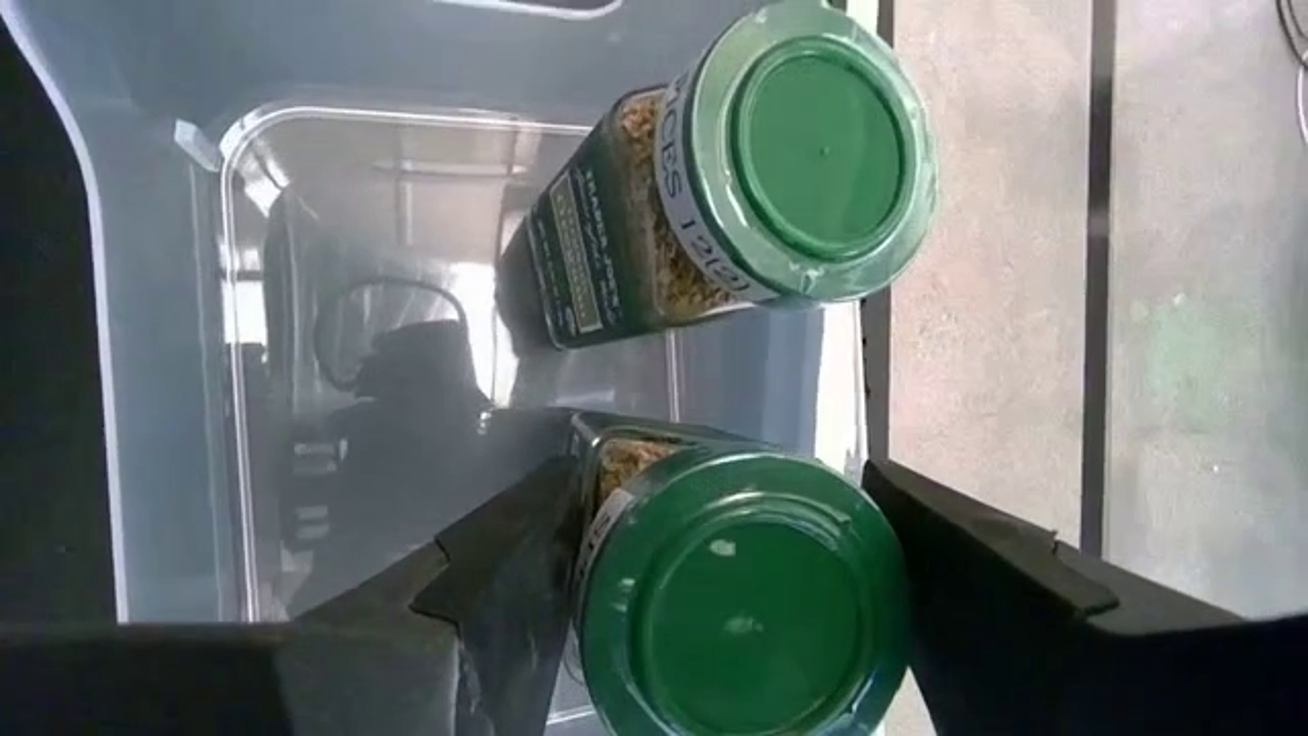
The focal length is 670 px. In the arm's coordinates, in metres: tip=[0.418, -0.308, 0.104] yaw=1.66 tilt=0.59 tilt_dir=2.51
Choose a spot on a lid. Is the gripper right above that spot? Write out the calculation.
Lid: pixel (746, 606)
Going straight down, the gripper lands at: (726, 490)
Error right in the image: about -0.012 m (as if seen from straight overhead; perspective puts the point's pixel right of the landing spot)
Error up in the image: about -0.011 m
Image right, in the arm's axes = (cos(yaw), sin(yaw)) = (cos(1.66), sin(1.66)) = (-0.089, 0.996)
Image up, in the arm's axes = (-sin(yaw), cos(yaw)) = (-0.996, -0.089)
Move = error right * image right + error up * image up = -0.012 * (-0.089, 0.996) + (-0.011) * (-0.996, -0.089) = (0.012, -0.011) m
New position = tip + move = (0.418, -0.308) + (0.012, -0.011) = (0.430, -0.319) m
Length of the move = sqrt(0.012^2 + (-0.011)^2) = 0.016 m
Lined up (within 0.02 m)? 0.016 < 0.02, so yes
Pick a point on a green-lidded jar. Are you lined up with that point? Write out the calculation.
Green-lidded jar: pixel (738, 197)
Going straight down, the gripper lands at: (726, 490)
Error right in the image: about -0.009 m
Error up in the image: about 0.041 m
Image right, in the arm's axes = (cos(yaw), sin(yaw)) = (cos(1.66), sin(1.66)) = (-0.089, 0.996)
Image up, in the arm's axes = (-sin(yaw), cos(yaw)) = (-0.996, -0.089)
Move = error right * image right + error up * image up = -0.009 * (-0.089, 0.996) + 0.041 * (-0.996, -0.089) = (-0.040, -0.013) m
New position = tip + move = (0.418, -0.308) + (-0.040, -0.013) = (0.378, -0.321) m
Length of the move = sqrt((-0.040)^2 + (-0.013)^2) = 0.042 m
Lined up (within 0.02 m)? 0.042 >= 0.02, so no
